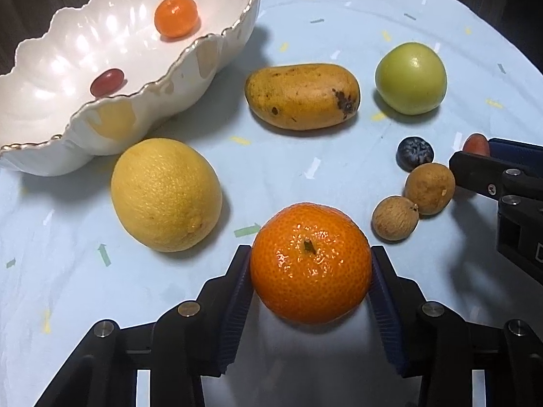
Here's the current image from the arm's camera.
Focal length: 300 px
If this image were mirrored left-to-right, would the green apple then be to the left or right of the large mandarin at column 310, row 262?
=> left
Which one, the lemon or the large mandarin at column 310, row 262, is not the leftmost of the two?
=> the large mandarin
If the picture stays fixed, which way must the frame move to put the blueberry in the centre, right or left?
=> right
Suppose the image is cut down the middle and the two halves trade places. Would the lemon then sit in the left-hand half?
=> no
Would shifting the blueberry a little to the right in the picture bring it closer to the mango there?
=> no
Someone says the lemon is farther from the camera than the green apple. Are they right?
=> no
